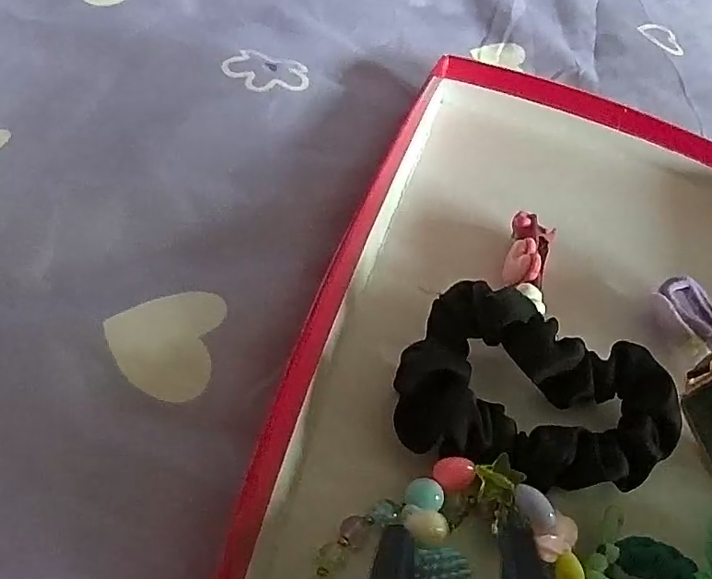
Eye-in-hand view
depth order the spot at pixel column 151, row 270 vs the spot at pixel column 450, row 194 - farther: The spot at pixel column 450, row 194
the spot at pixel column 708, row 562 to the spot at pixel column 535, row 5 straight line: 36 cm
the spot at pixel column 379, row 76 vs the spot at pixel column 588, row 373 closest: The spot at pixel column 588, row 373
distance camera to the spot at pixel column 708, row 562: 12 cm
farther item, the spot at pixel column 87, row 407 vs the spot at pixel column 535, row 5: The spot at pixel column 535, row 5
